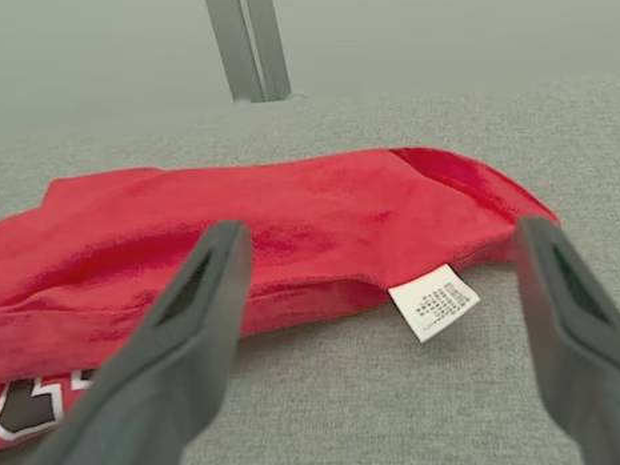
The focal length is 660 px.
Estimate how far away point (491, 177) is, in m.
0.292
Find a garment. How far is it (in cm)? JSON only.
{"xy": [106, 241], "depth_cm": 24.5}
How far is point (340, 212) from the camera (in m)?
0.267
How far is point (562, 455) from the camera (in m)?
0.209
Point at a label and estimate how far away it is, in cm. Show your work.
Location: (432, 305)
Endpoints: (404, 318), (462, 279)
Apparent size = √((462 - 404)² + (318 - 279)²) = 70 px
True size ≈ 2.7 cm
Depth = focal length × true size / apparent size = 660 × 2.7 / 70 = 25.5 cm
